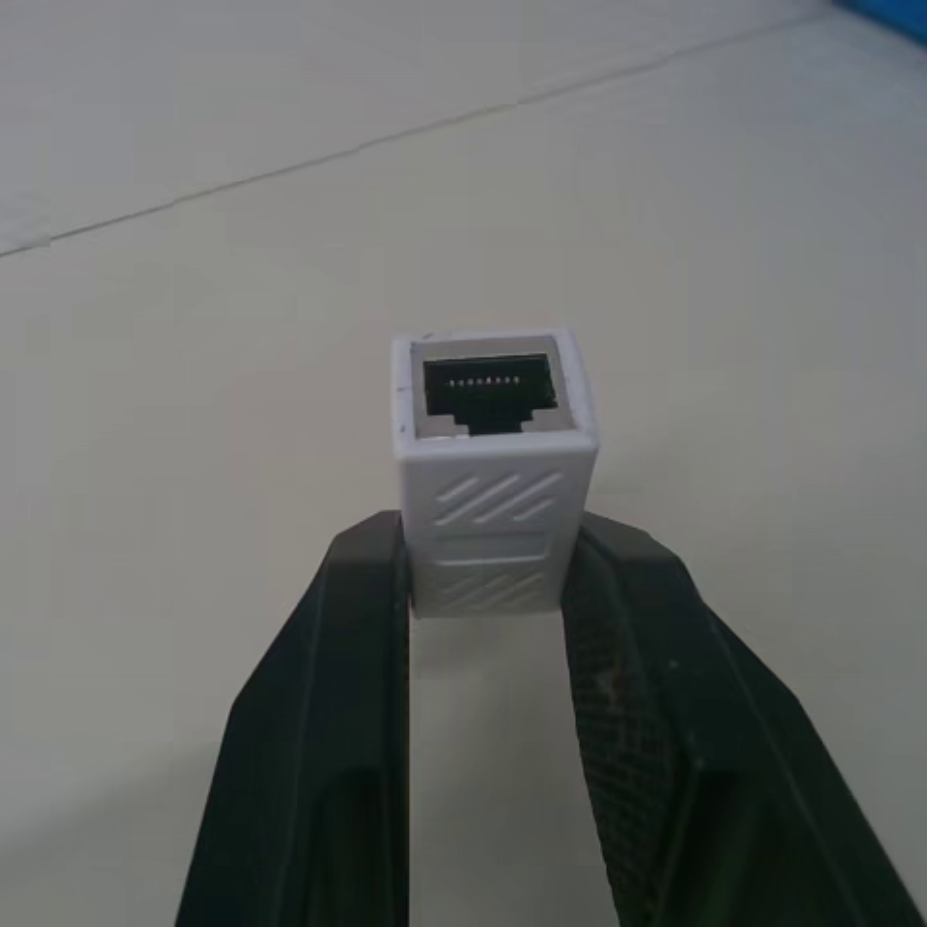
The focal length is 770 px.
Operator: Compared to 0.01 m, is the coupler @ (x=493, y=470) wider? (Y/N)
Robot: Y.
